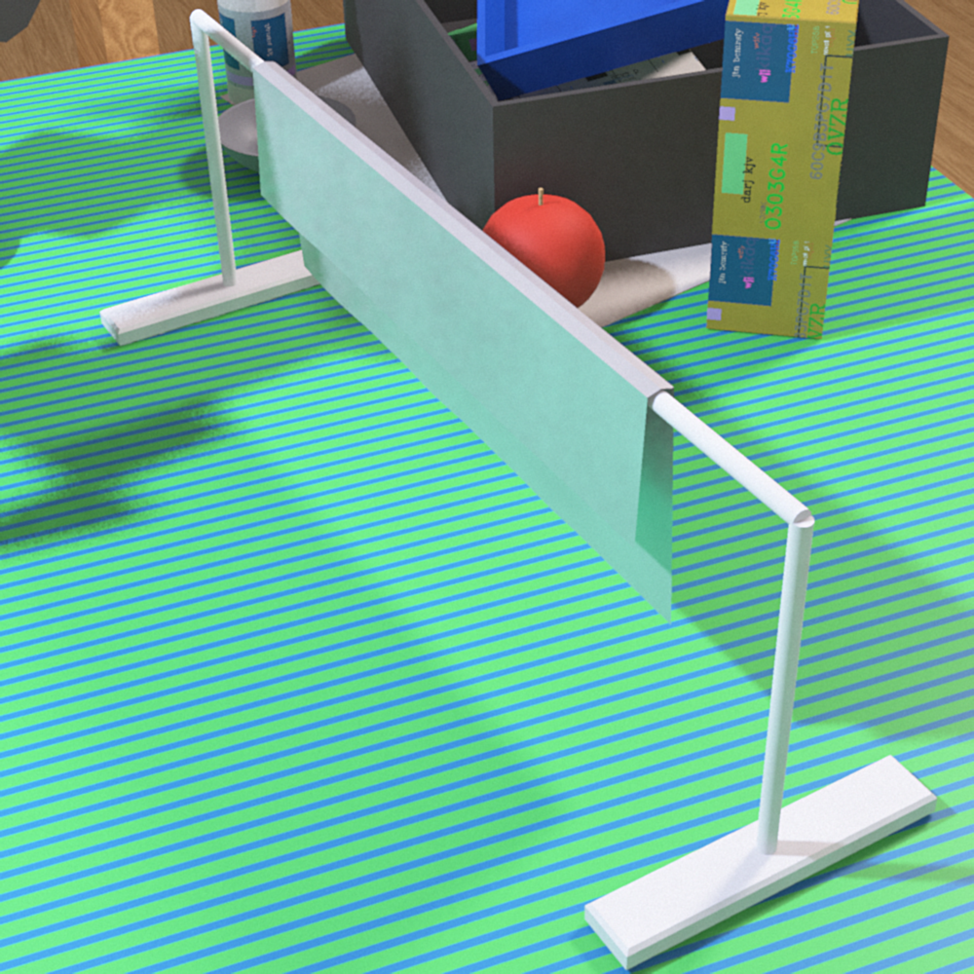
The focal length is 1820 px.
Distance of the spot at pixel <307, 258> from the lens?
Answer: It's roughly 102.9 cm from the lens.
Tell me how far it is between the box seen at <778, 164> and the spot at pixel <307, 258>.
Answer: Roughly 27.0 cm.
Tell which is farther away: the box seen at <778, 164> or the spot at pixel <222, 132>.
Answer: The spot at pixel <222, 132>, I'd say.
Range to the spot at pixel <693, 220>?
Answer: It's 116.3 cm away.
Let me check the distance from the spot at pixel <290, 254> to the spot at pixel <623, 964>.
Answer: Somewhere around 57.8 cm.
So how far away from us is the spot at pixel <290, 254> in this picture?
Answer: Depth: 115.4 cm.
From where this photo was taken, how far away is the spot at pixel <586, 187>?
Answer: That's 112.4 cm.
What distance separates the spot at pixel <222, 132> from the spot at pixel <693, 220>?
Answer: Roughly 34.2 cm in a straight line.
